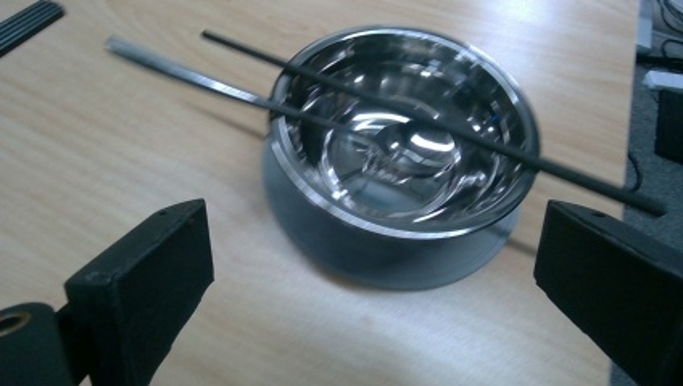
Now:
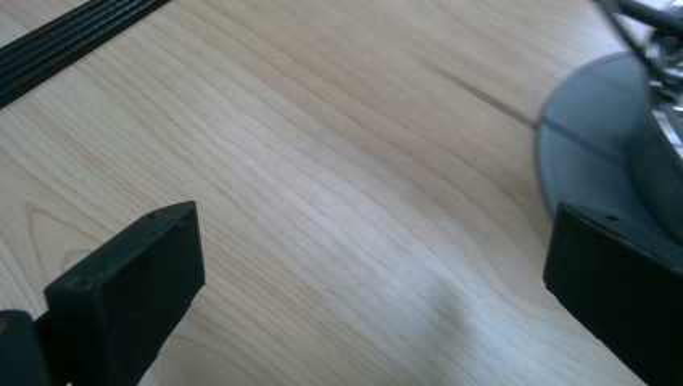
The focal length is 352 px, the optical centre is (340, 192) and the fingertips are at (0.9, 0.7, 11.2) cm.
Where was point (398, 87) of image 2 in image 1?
[164, 126]
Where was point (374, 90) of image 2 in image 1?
[144, 132]
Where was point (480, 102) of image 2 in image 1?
[226, 127]
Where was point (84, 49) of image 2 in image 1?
out of view
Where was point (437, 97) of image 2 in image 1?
[193, 129]
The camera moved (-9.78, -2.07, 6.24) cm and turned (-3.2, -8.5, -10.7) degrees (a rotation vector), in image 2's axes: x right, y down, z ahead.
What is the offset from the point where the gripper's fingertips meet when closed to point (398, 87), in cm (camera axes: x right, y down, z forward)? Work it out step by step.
Same point in image 1: (164, 126)
Lens distortion: small
Corrected for the turn = (164, 126) rotated by (3.2, 8.5, 10.7) degrees = (239, 84)
Shift in x = 239 - 398 = -159 px
Pixels from centre = 239 - 340 = -101 px
Depth = (focal length * move right - pixels from centre * move ahead) / shift = (352 * (-9.78) - (-101) * 6.24) / (-159) = (-3442.56 - (-630.24)) / (-159) = -2812.32 / (-159) = 17.7 cm
Right of the camera = (x - centre x) * depth / focal length = (398 - 340) * 17.7 / 352 = 2.9 cm
Down from the camera = (y - centre y) * depth / focal length = (87 - 192) * 17.7 / 352 = -5.3 cm
Offset = (right, down, depth) - fingertips = (2.9, -5.3, 17.7) - (0.9, 0.7, 11.2) = (2.0, -6.0, 6.5) cm
Would the fingertips close on that exact spot? no
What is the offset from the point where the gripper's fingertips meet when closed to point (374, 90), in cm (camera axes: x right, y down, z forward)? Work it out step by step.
Same point in image 1: (144, 132)
Lens distortion: small
Corrected for the turn = (144, 132) rotated by (3.2, 8.5, 10.7) degrees = (220, 87)
Shift in x = 220 - 374 = -154 px
Pixels from centre = 220 - 340 = -120 px
Depth = (focal length * move right - pixels from centre * move ahead) / shift = (352 * (-9.78) - (-120) * 6.24) / (-154) = (-3442.56 - (-748.8)) / (-154) = -2693.76 / (-154) = 17.5 cm
Right of the camera = (x - centre x) * depth / focal length = (374 - 340) * 17.5 / 352 = 1.7 cm
Down from the camera = (y - centre y) * depth / focal length = (90 - 192) * 17.5 / 352 = -5.1 cm
Offset = (right, down, depth) - fingertips = (1.7, -5.1, 17.5) - (0.9, 0.7, 11.2) = (0.8, -5.8, 6.3) cm
Would the fingertips close on that exact spot? no
